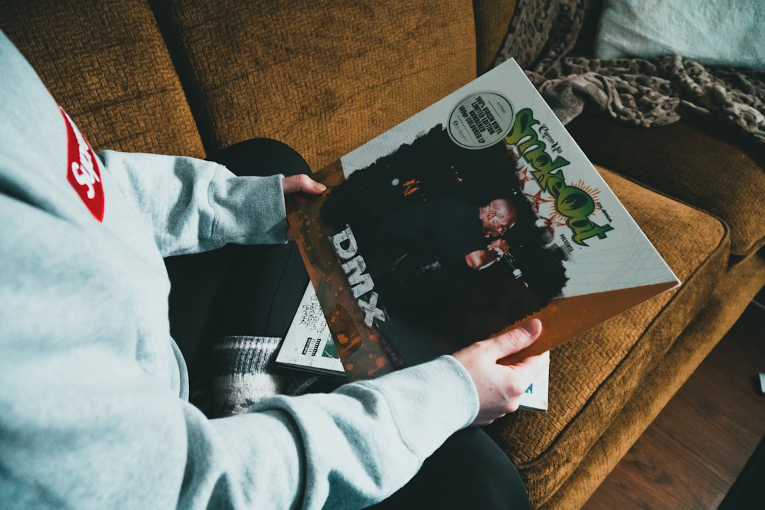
* **pixel (287, 377) distance from viewpoint (centimeters):** 56
* **camera-to-vinyl record sleeve seen at (468, 231) distance (centimeters):** 50
* **pixel (529, 278) camera distance (centimeters):** 47
* **camera-nearest of pixel (76, 388) and pixel (329, 251):** pixel (76, 388)
* **range the vinyl record sleeve seen at (468, 231) to pixel (329, 251) (centimeters):** 14
